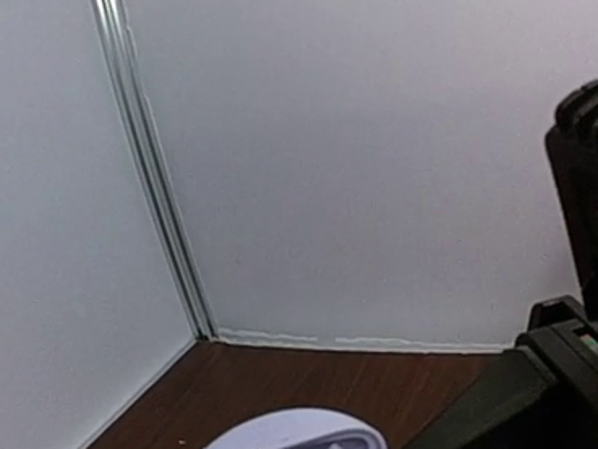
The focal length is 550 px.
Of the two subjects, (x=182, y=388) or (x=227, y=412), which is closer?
(x=227, y=412)

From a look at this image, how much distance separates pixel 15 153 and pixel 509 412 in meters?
0.67

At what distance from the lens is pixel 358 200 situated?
713 millimetres

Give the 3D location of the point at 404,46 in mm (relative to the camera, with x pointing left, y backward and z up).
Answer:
(-124, -612, 210)

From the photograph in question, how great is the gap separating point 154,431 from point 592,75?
2.235 feet

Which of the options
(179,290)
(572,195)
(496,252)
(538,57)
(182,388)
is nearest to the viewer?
(572,195)

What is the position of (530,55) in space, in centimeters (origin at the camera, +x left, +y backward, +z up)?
(-25.8, -55.0, 18.7)

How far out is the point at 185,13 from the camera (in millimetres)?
723

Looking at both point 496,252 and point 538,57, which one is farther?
point 496,252

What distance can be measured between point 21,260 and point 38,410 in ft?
0.63

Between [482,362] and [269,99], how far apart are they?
43.7cm

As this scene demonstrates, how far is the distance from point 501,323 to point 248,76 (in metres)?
0.47

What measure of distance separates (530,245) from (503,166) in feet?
0.35

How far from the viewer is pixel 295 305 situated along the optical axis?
32.60 inches

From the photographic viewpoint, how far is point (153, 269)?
0.84m

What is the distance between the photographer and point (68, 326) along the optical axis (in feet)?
2.23

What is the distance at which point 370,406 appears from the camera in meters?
0.61

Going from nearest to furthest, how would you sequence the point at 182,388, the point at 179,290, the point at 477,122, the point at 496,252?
the point at 477,122, the point at 496,252, the point at 182,388, the point at 179,290

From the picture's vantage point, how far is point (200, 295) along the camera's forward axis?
90.3 cm

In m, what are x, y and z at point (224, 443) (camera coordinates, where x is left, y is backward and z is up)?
(0.016, -0.111, -0.047)

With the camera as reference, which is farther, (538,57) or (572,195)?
(538,57)

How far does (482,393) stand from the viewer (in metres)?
0.13

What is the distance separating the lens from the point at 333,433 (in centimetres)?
10.9
